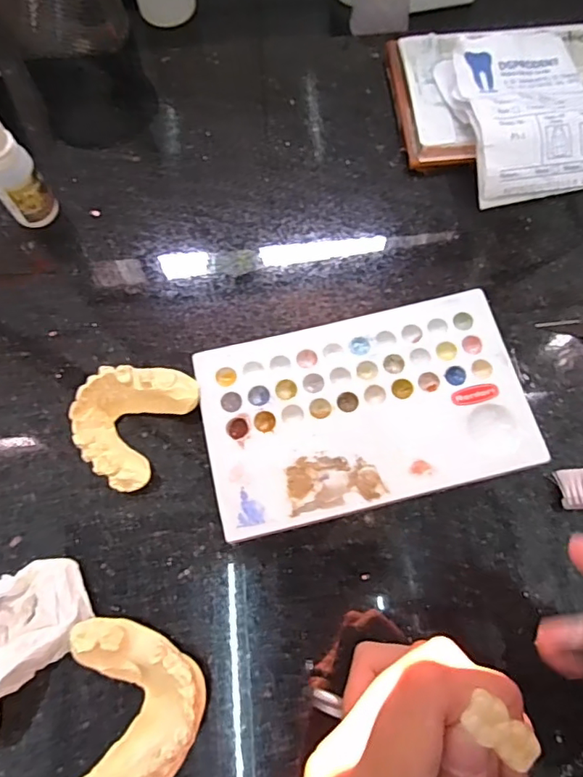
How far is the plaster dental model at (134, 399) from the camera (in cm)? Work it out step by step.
Edges: (182, 372), (109, 487)
True size ≈ 6.6 cm
Size in pixels = √((182 - 109)² + (487 - 372)²) = 136 px
Focal length ≈ 540 px
Distance = focal length · true size / size in pixels = 540 · 6.6 / 136 = 26.2 cm
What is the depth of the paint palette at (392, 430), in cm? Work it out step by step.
Edges: (207, 454), (518, 376)
True size ≈ 15.8 cm
Size in pixels = √((518 - 207)² + (454 - 376)²) = 321 px
Distance = focal length · true size / size in pixels = 540 · 15.8 / 321 = 26.6 cm
